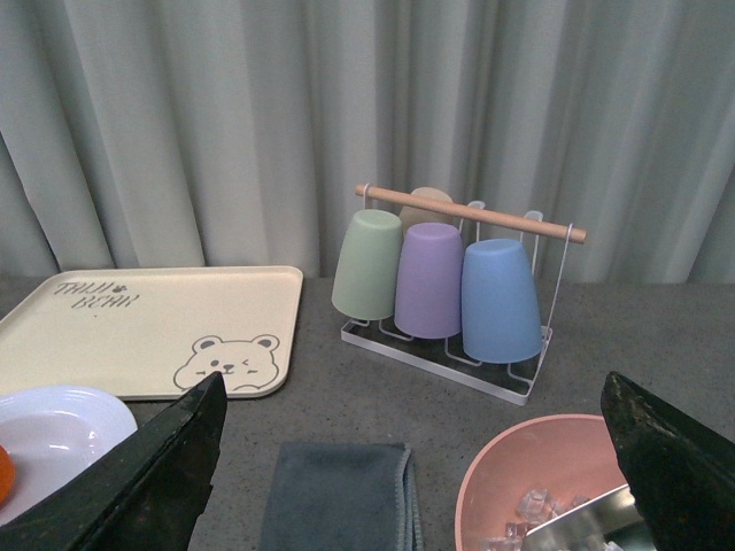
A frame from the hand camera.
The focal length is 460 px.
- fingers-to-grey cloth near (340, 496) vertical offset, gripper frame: 275 mm down
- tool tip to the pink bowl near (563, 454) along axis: 154 mm
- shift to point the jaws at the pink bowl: 137 mm right and 212 mm down
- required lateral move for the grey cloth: left
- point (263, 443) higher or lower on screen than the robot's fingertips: lower
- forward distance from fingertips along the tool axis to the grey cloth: 162 mm
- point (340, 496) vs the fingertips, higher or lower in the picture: lower
